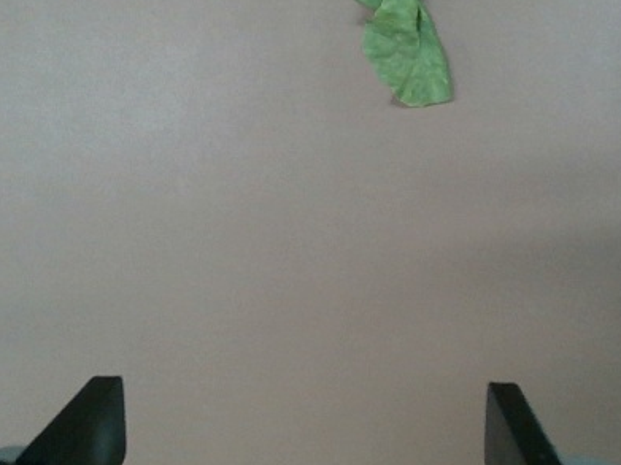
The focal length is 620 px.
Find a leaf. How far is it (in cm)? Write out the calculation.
Pixel: (401, 45)
Edge pixels: (364, 51), (433, 28)
Apparent span = √((433 − 364)² + (51 − 28)²) = 73 px
Actual span ≈ 6.8 cm
Depth = focal length × actual span ÷ apparent span = 620 × 6.8 ÷ 73 = 57.8 cm
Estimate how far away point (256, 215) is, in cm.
60.2
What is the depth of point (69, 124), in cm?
59.3
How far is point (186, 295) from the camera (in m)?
0.61
